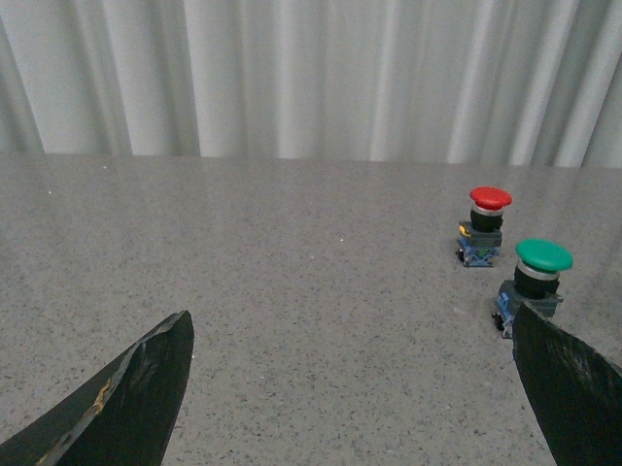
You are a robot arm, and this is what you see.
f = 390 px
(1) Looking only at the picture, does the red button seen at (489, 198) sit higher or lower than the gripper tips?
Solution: In the picture, the red button seen at (489, 198) appears higher than the gripper tips.
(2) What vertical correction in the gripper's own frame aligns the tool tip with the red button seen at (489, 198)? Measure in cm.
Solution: Go 7.9 cm down.
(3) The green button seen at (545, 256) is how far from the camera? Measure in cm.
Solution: Somewhere near 27.5 cm.
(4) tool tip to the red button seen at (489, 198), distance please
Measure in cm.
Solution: I'd put it at 31.0 cm.
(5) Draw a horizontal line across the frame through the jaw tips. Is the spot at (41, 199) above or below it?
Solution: The spot at (41, 199) appears above the jaw tips in the frame.
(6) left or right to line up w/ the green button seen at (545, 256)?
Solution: Hmm, right.
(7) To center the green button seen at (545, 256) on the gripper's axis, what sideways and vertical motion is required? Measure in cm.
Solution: Move 15.9 cm right and 7.9 cm down.
